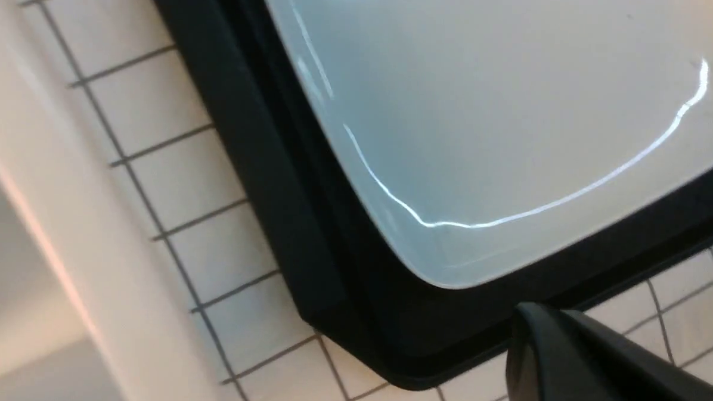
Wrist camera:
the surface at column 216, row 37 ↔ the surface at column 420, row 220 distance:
131 millimetres
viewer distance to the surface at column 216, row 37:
247 millimetres
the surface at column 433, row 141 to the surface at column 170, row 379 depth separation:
149 millimetres
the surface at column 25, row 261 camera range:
252 millimetres
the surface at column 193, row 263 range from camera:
268 millimetres
